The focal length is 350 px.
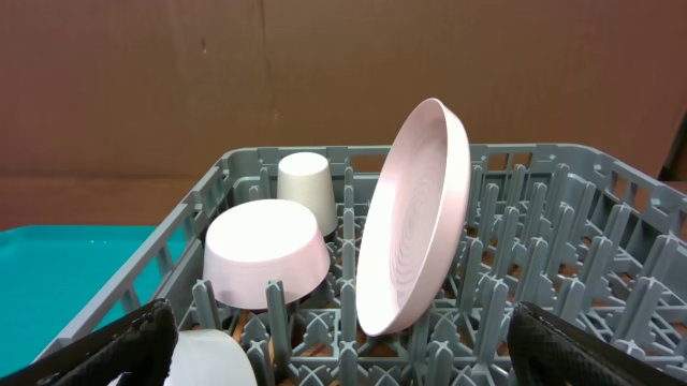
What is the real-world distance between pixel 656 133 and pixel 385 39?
0.473m

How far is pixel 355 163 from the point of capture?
501 mm

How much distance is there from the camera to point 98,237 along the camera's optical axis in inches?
18.40

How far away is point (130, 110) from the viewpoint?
60.1cm

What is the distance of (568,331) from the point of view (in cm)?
7.3

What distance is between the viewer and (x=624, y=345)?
0.838 feet

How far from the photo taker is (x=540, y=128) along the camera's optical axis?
57.2 centimetres

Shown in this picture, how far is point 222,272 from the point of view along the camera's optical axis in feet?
0.920

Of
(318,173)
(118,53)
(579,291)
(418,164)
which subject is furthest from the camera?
(118,53)

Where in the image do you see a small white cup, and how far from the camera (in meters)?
(306,176), 0.373 meters

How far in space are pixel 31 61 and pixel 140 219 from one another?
0.334m

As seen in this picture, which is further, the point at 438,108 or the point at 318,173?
the point at 318,173

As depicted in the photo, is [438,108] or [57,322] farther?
[57,322]

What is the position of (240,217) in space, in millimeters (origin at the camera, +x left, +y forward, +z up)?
(93, 324, -24)

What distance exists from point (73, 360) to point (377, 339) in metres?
0.261

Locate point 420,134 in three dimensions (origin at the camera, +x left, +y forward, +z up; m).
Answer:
(-0.068, 0.295, 0.048)

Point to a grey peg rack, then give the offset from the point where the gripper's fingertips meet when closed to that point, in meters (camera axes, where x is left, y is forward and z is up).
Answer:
[558,161], offset (-0.297, 0.375, 0.076)

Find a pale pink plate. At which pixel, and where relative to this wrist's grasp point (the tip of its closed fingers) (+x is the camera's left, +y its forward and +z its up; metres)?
[413,214], offset (-0.062, 0.201, 0.015)

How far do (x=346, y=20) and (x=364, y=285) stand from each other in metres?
0.396

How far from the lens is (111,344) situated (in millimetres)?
70
